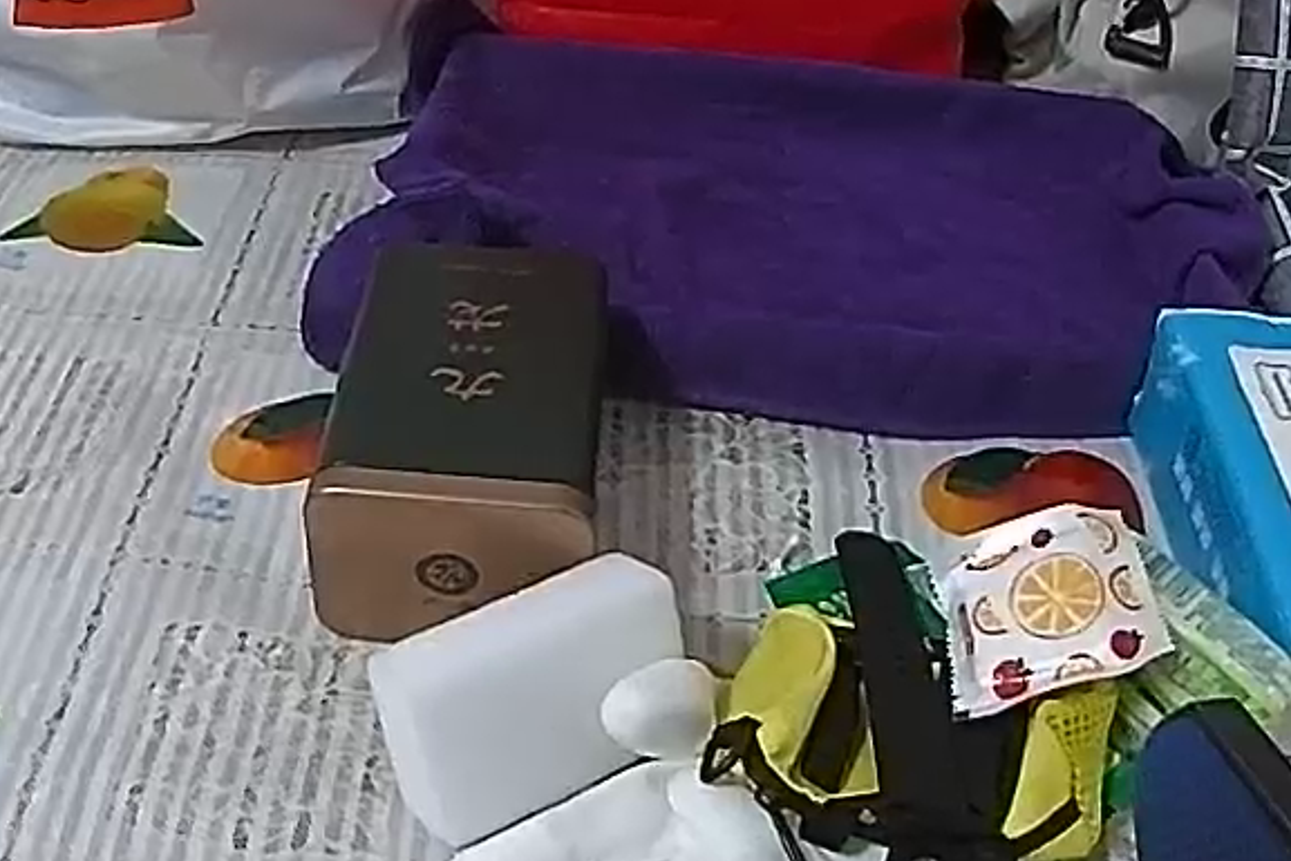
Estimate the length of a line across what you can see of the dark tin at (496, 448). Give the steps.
Actual span ≈ 7.8 cm
Edge pixels: (322, 441), (599, 453)
Apparent span = √((599 - 322)² + (453 - 441)²) = 277 px
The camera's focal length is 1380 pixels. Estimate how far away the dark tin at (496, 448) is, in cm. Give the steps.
Depth = focal length · actual span / apparent span = 1380 · 7.8 / 277 = 38.9 cm
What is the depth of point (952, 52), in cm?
63.7
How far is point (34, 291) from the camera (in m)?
0.527
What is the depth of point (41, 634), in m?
0.395
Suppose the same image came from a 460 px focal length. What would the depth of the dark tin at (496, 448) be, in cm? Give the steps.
Depth = focal length · actual span / apparent span = 460 · 7.8 / 277 = 13.0 cm
